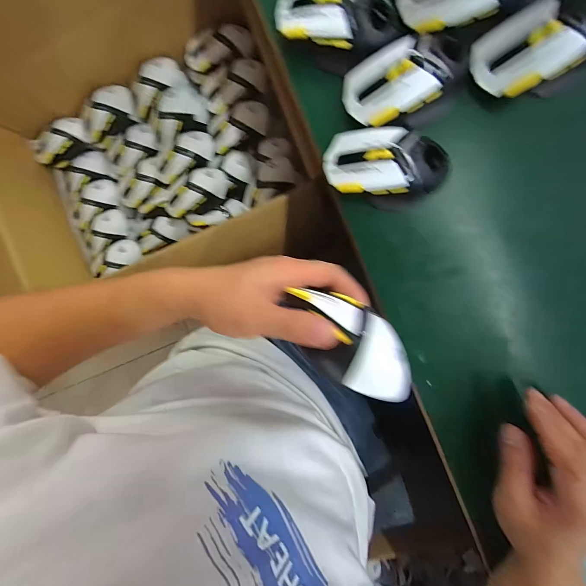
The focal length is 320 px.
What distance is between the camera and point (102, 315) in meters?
0.275

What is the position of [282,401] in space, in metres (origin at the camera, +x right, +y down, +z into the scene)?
(-0.012, 0.121, 0.361)

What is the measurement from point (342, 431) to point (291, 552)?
0.176 metres

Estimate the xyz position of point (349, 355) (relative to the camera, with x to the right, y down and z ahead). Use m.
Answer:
(0.040, 0.044, 0.231)

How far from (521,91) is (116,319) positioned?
412 millimetres

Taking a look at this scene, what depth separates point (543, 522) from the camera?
0.905ft

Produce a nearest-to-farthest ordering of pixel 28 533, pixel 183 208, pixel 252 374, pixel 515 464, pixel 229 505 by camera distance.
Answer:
pixel 28 533 < pixel 229 505 < pixel 515 464 < pixel 252 374 < pixel 183 208

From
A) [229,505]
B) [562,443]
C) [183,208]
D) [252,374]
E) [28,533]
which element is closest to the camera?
[28,533]

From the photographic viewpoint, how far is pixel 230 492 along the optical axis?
0.753 ft

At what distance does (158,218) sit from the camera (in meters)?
0.627

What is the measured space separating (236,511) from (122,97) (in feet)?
2.306

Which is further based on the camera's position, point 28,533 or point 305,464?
point 305,464

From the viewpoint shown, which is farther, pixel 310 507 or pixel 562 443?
pixel 310 507

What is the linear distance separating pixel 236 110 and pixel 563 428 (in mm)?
618

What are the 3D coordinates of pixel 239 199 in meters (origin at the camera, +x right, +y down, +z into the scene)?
(-0.105, -0.182, 0.634)

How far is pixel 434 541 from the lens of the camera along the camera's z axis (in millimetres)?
751

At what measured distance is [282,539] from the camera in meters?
0.242

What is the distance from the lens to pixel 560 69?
0.278m

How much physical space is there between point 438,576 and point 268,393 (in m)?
0.769

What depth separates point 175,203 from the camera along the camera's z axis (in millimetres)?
584

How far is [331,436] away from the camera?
0.377m

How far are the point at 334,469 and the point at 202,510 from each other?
0.204 metres
